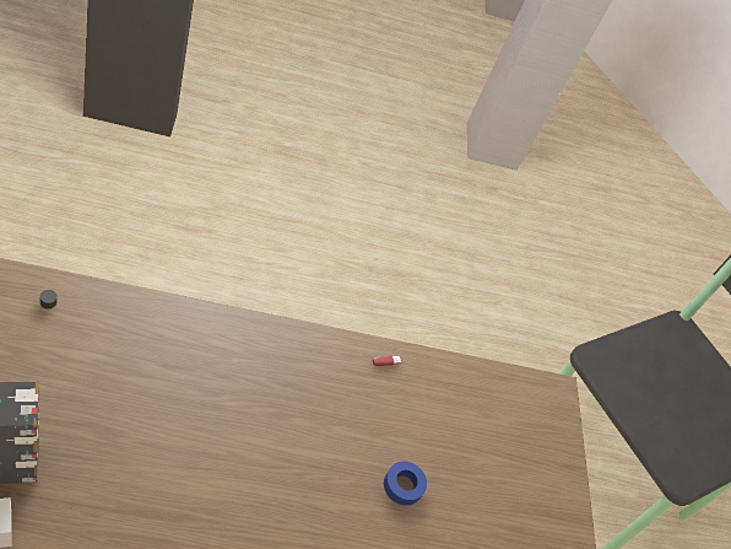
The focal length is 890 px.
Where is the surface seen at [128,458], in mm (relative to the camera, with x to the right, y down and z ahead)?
(-320, 248, 1208)

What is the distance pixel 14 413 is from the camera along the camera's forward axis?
1.045 meters

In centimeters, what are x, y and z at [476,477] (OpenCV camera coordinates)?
(16.6, 30.2, 133.6)

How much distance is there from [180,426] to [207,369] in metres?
0.104

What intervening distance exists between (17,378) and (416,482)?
576 mm

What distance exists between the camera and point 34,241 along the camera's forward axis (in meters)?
2.510

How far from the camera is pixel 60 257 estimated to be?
2500 mm

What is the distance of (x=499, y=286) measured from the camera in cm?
288.3

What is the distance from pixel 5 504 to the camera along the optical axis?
42.70 inches

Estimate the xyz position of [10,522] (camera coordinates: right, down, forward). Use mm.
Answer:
(-424, 296, 1073)

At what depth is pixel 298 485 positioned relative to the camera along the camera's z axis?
1.250 meters

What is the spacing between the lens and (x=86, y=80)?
8.987 ft

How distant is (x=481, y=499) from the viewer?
51.76 inches

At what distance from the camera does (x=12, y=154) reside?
2.683 metres
